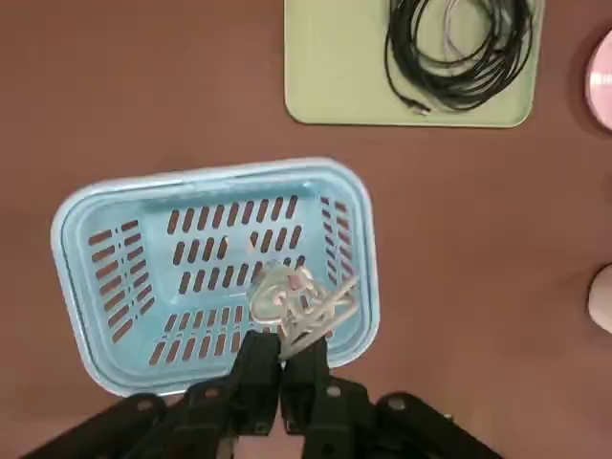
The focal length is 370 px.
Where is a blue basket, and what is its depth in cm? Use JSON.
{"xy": [160, 253], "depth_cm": 54.8}
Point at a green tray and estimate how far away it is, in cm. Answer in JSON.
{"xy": [337, 85], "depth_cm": 53.1}
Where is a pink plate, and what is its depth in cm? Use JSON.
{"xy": [596, 96], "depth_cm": 56.9}
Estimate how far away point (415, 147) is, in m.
0.564
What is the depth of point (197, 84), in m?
0.510
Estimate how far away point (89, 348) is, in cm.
38.7
